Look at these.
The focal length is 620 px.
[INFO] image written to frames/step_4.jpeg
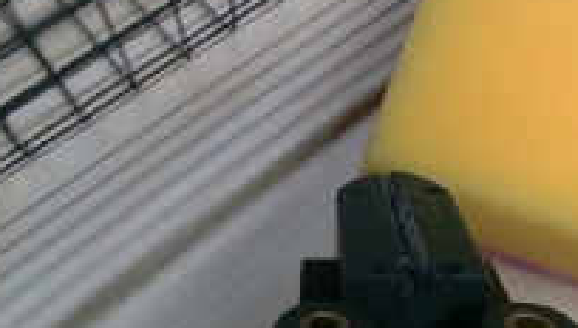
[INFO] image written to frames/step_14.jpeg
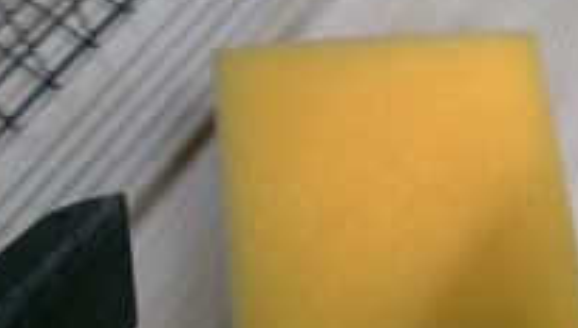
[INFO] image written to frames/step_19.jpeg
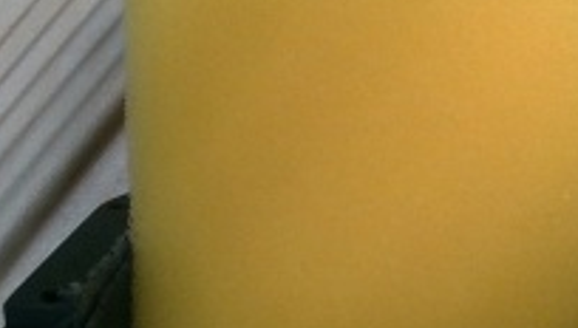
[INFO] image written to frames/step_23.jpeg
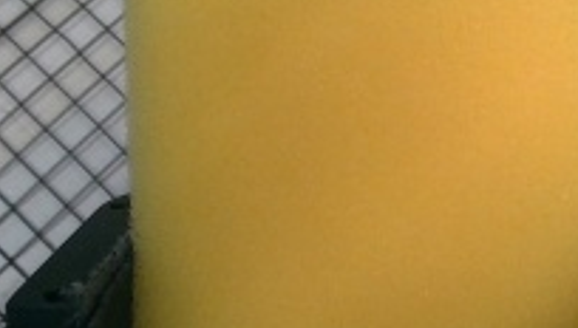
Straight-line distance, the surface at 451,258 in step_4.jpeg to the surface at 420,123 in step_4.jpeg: 33 mm.
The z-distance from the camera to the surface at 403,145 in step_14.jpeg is 121 mm.
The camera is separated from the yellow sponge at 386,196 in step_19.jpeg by 75 mm.
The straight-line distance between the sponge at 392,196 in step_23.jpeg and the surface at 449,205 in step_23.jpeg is 7 mm.
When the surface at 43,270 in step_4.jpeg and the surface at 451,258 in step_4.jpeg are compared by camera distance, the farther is the surface at 43,270 in step_4.jpeg.
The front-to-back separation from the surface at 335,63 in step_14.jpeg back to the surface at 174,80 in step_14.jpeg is 32 mm.
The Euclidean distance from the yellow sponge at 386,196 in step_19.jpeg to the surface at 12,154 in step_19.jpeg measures 73 mm.
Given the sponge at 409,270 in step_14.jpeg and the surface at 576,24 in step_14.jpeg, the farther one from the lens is the surface at 576,24 in step_14.jpeg.
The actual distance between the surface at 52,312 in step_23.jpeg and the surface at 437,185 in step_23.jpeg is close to 46 mm.
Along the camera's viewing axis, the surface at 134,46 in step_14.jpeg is 159 mm out.
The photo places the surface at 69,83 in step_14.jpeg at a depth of 155 mm.
